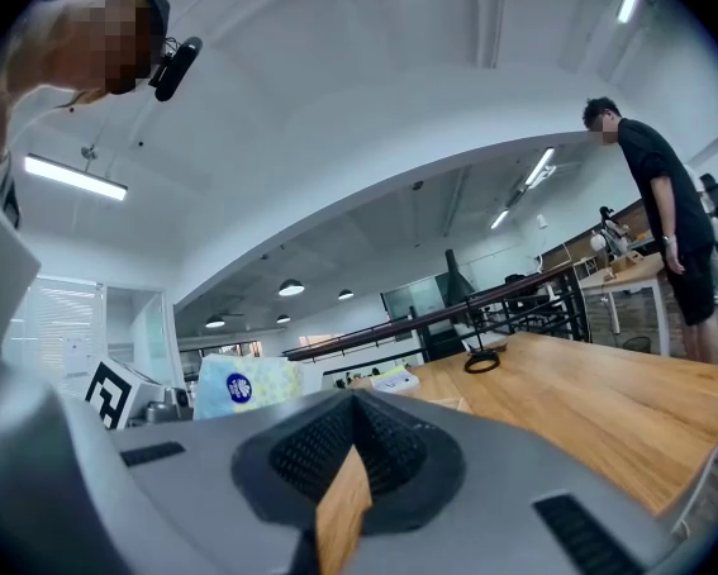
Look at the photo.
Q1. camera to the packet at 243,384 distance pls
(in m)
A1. I'd estimate 0.115 metres.

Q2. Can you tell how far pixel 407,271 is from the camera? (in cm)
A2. Close to 669.5 centimetres.

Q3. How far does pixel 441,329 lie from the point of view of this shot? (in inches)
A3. About 275.1 inches.

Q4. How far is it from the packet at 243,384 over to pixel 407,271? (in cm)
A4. They're about 684.9 centimetres apart.

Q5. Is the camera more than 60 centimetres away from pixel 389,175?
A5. Yes

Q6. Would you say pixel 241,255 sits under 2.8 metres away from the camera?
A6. Yes

